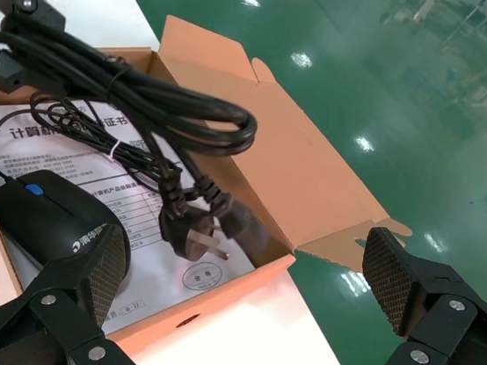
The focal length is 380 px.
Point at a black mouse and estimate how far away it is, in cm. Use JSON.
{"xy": [52, 215], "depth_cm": 25.4}
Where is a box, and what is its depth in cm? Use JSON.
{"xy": [290, 178], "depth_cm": 35.6}
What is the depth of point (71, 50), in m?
0.212
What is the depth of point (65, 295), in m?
0.101
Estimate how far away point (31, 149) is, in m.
0.303
